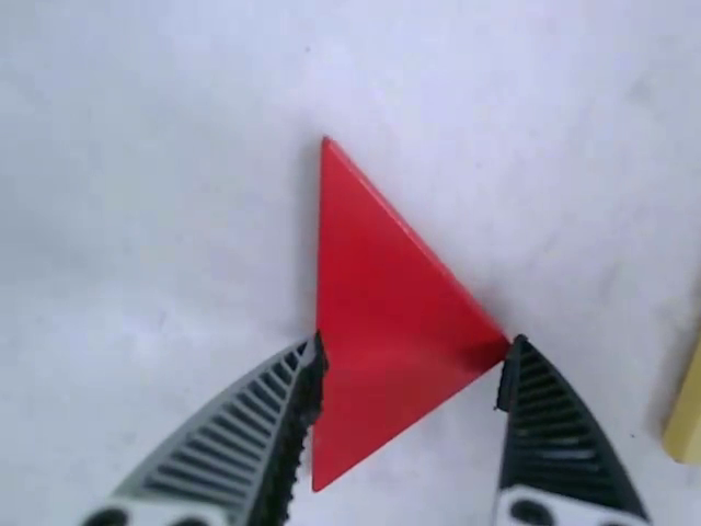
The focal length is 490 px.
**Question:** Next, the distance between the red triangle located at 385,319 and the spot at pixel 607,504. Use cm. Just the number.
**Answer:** 5.7

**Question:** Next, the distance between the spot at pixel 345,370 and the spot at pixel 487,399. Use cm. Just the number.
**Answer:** 4.0

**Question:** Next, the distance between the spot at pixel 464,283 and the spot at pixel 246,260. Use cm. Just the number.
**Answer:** 5.3

